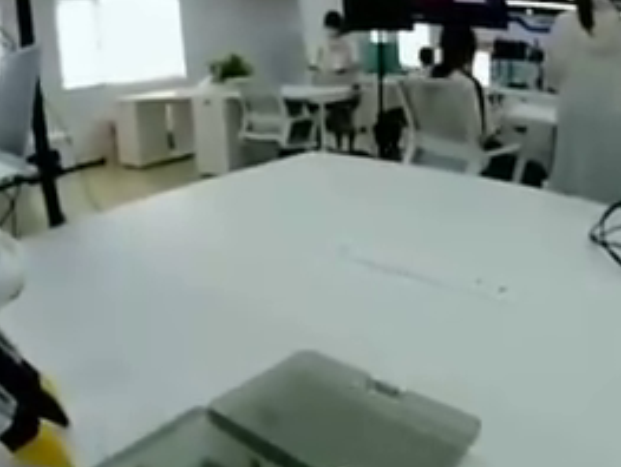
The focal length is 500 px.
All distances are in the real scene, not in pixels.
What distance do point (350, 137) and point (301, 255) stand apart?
11.960 ft

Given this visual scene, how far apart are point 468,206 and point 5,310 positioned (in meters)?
0.797

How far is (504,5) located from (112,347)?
2.718 meters

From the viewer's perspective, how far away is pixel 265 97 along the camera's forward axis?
147.31 inches

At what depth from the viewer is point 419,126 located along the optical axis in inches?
91.26

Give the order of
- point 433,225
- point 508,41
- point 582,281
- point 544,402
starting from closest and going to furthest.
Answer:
1. point 544,402
2. point 582,281
3. point 433,225
4. point 508,41

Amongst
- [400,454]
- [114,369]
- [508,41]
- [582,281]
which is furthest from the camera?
[508,41]

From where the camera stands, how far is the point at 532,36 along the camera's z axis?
5.108 metres

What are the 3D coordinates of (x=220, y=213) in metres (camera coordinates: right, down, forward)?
(-0.158, -0.036, 0.878)

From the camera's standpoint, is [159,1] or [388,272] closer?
[388,272]

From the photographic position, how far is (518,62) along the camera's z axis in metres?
4.583

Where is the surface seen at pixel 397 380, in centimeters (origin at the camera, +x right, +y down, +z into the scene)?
(7.9, 12.6, 42.1)

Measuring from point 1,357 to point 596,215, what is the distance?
1.010m

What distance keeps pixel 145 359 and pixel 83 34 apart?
16.475 feet

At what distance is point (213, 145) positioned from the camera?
401.2 cm

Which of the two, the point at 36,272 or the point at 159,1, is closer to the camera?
the point at 36,272

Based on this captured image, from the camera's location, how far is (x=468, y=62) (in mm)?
2187

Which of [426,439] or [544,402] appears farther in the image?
[544,402]

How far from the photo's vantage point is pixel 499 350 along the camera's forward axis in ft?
1.522

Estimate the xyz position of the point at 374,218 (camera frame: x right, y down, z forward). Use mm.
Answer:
(109, -27, 850)

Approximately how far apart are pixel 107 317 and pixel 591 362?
0.522 meters

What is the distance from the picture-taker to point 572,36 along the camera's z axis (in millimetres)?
1926

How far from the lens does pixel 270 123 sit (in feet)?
12.431
